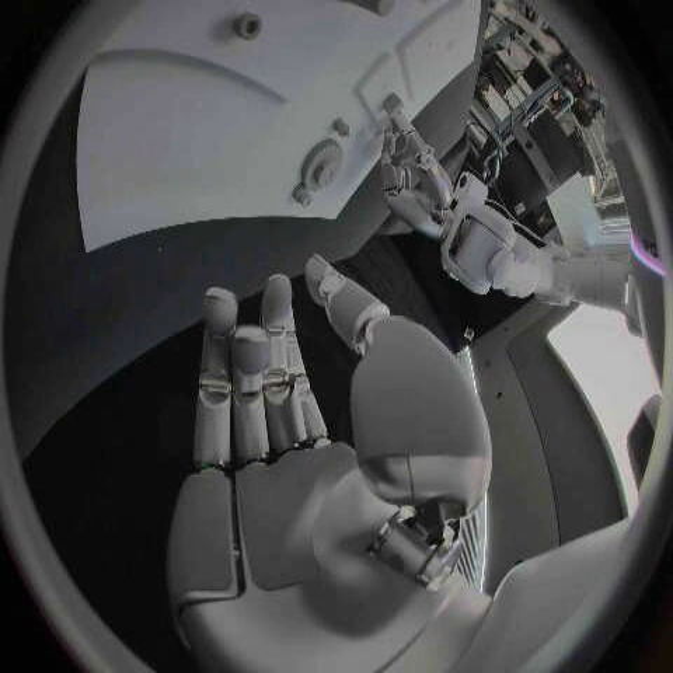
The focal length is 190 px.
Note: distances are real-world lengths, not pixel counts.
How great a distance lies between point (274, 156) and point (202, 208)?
3.12 inches

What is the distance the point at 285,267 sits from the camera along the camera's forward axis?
0.410 metres

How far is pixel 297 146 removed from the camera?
0.159m

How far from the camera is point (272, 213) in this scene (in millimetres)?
223

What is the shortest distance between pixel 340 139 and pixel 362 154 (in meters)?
0.077

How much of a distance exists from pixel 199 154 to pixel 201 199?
38 millimetres

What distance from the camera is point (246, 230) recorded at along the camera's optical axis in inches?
8.42

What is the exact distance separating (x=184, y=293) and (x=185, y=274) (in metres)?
0.032

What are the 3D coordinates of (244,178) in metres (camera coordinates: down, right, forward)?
(-0.121, -0.082, 0.147)

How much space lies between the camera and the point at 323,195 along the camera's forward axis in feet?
0.903

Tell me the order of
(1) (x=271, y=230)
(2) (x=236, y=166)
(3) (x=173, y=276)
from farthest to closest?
(1) (x=271, y=230) → (3) (x=173, y=276) → (2) (x=236, y=166)

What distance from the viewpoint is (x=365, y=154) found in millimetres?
251

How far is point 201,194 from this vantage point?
4.79 inches

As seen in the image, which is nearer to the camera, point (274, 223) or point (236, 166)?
point (236, 166)

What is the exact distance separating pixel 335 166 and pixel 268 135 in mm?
103

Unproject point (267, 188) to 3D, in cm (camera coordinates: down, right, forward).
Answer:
(-13.1, -7.0, 17.9)

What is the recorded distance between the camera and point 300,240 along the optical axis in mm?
360

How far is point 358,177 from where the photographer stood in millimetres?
299

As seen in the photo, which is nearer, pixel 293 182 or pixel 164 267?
pixel 164 267

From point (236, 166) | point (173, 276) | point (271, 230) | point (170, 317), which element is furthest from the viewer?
point (271, 230)

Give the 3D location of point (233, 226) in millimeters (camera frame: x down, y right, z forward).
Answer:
(-102, -112, 188)

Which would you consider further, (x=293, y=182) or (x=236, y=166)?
(x=293, y=182)

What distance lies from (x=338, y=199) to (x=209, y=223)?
244 mm
